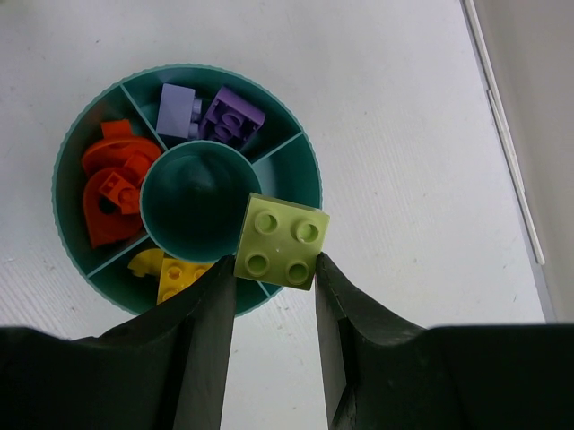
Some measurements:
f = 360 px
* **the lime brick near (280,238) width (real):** 3.2 cm
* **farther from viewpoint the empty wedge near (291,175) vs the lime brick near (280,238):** the empty wedge
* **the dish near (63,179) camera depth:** 18.6 cm
